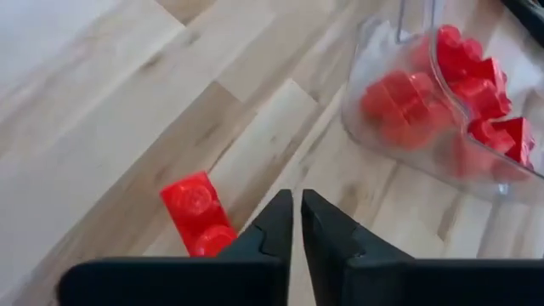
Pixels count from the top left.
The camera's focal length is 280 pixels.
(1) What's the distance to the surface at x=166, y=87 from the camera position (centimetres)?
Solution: 20.3cm.
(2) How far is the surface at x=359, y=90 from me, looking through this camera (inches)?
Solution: 10.6in.
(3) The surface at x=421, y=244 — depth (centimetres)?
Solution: 26.1cm.
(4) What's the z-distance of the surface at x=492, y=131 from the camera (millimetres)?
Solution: 274mm.
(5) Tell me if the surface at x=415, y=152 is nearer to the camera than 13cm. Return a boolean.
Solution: False
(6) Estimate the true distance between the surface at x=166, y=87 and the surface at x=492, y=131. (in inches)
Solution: 12.2in.
